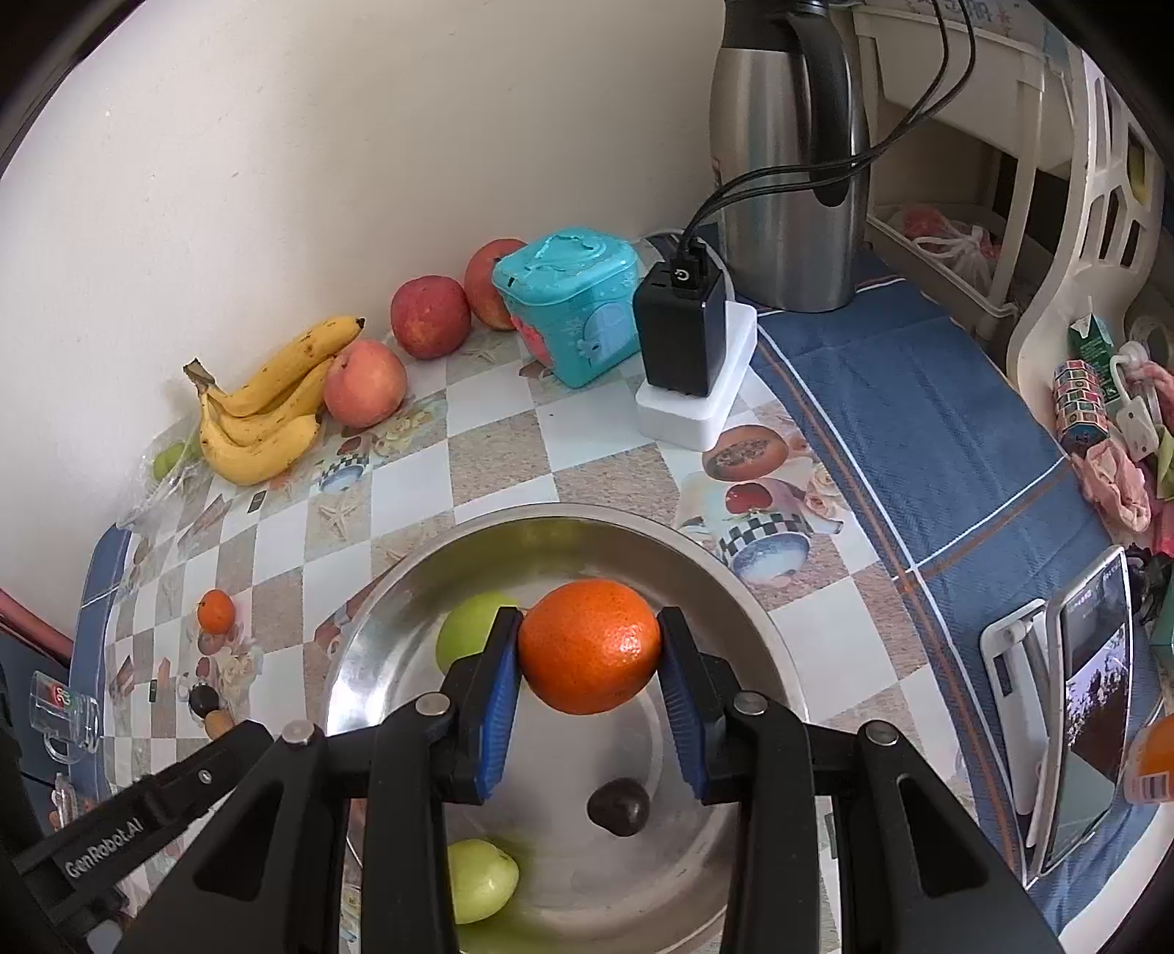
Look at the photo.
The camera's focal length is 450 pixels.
0.08 m of clearance, enough for the orange at (x=589, y=646)? Return a boolean.
true
Who's closer to the camera, the bowl at (x=737, y=592) or the orange at (x=589, y=646)?
orange
distance the orange at (x=589, y=646) and the bowl at (x=737, y=592)
[metres] Digits only.
0.103
